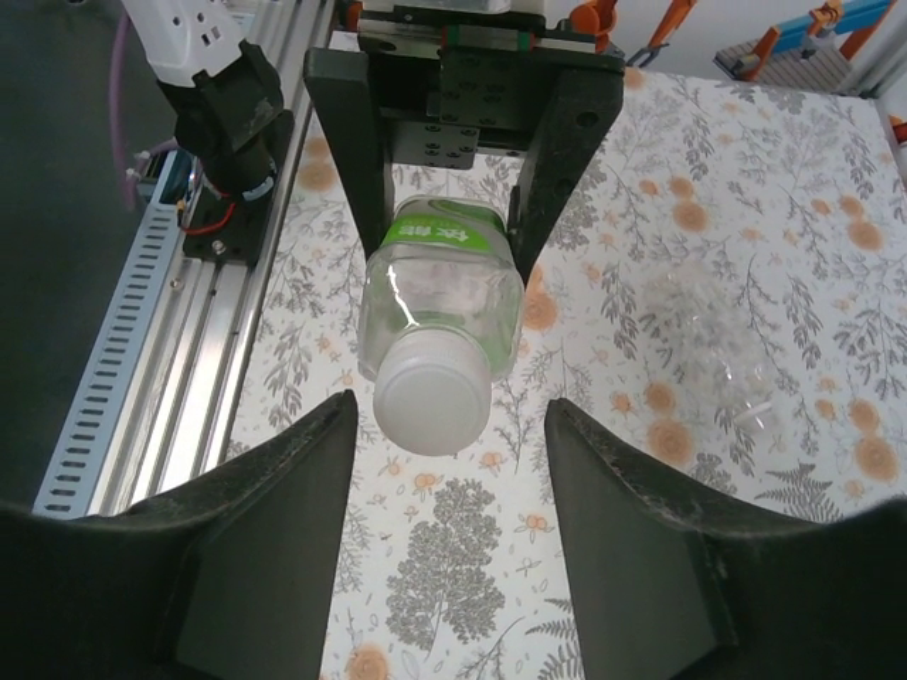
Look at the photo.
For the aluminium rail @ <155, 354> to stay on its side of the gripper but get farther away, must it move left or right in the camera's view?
left
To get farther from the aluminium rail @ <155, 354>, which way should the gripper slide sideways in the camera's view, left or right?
right
